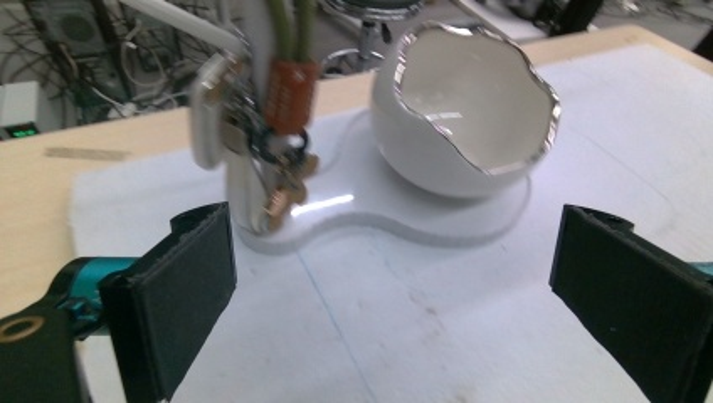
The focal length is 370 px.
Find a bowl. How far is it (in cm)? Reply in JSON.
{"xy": [463, 108], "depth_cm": 31.4}
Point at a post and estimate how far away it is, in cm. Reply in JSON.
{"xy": [242, 192], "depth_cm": 21.4}
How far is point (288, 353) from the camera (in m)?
0.215
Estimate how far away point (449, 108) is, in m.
0.318
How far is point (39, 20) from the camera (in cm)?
104.4
